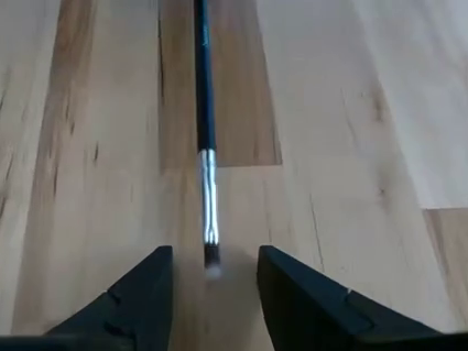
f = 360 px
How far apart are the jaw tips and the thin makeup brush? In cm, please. 7.9
